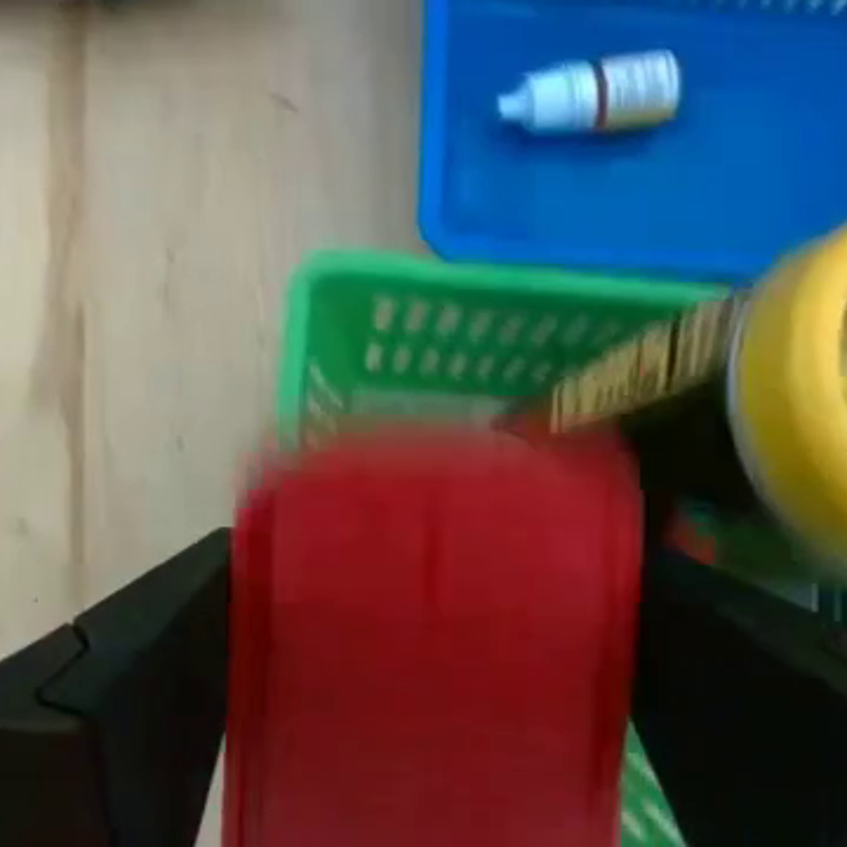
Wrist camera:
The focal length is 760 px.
Q1. If the camera pans steadily, which direction, left or right, keeps the small white bottle @ (608, 95) in view the longest?
A1. right

Q2. Which side should I shove the small white bottle @ (608, 95) from, right or left, so it slides out of the frame across the closer side edge?
A2. left

